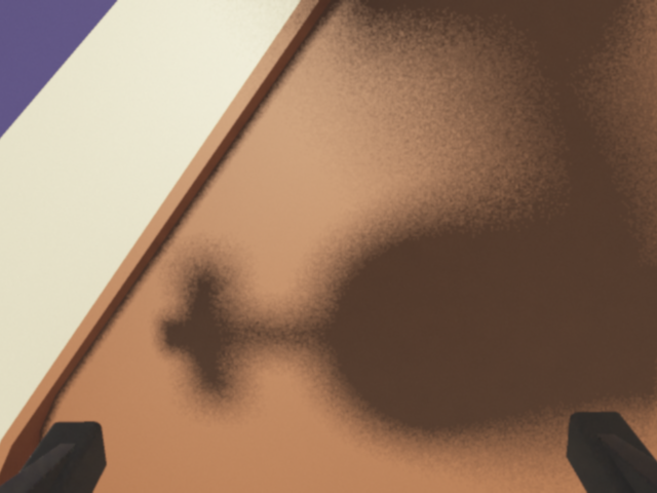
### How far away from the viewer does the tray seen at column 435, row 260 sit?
15.8 cm

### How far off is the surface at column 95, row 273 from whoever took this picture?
16.9 cm

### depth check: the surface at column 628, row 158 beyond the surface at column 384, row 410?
nope

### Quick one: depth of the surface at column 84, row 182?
16.2 cm

